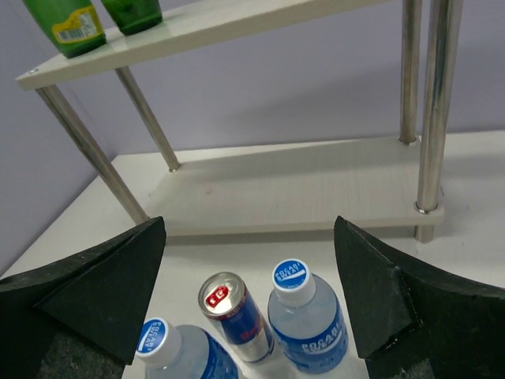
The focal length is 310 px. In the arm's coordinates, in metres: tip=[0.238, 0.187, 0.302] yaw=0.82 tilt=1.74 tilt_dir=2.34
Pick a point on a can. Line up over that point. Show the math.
Can: at (226, 303)
Spot straight below the gripper: (308, 351)
Offset right in the image ≈ -0.080 m
Offset up in the image ≈ 0.062 m
Image right, in the arm's axes = (cos(yaw), sin(yaw)) = (cos(0.82), sin(0.82)) = (0.682, 0.731)
Image up, in the arm's axes = (-sin(yaw), cos(yaw)) = (-0.731, 0.682)
Move = offset right · image right + offset up · image up = -0.080 · (0.682, 0.731) + 0.062 · (-0.731, 0.682) = (-0.100, -0.016) m
Goal = tip + move = (0.238, 0.187) + (-0.100, -0.016) = (0.138, 0.171) m
Length of the move = √((-0.100)² + (-0.016)²) = 0.101 m
Already lined up (within 0.02 m)? 0.101 ≥ 0.02, so no
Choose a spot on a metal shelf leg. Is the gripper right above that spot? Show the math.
Metal shelf leg: at (446, 12)
Spot straight below the gripper: (308, 351)
Offset right in the image ≈ 0.174 m
Offset up in the image ≈ 0.199 m
Image right, in the arm's axes = (cos(yaw), sin(yaw)) = (cos(0.82), sin(0.82)) = (0.682, 0.731)
Image up, in the arm's axes = (-sin(yaw), cos(yaw)) = (-0.731, 0.682)
Move = offset right · image right + offset up · image up = 0.174 · (0.682, 0.731) + 0.199 · (-0.731, 0.682) = (-0.027, 0.263) m
Goal = tip + move = (0.238, 0.187) + (-0.027, 0.263) = (0.211, 0.450) m
Length of the move = √((-0.027)² + 0.263²) = 0.264 m
Lined up (within 0.02 m)? 0.264 ≥ 0.02, so no
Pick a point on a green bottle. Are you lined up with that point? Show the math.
Green bottle: at (134, 16)
Spot straight below the gripper: (308, 351)
Offset right in the image ≈ -0.137 m
Offset up in the image ≈ 0.324 m
Image right, in the arm's axes = (cos(yaw), sin(yaw)) = (cos(0.82), sin(0.82)) = (0.682, 0.731)
Image up, in the arm's axes = (-sin(yaw), cos(yaw)) = (-0.731, 0.682)
Move = offset right · image right + offset up · image up = -0.137 · (0.682, 0.731) + 0.324 · (-0.731, 0.682) = (-0.330, 0.121) m
Goal = tip + move = (0.238, 0.187) + (-0.330, 0.121) = (-0.092, 0.308) m
Length of the move = √((-0.330)² + 0.121²) = 0.351 m
Lined up (within 0.02 m)? 0.351 ≥ 0.02, so no
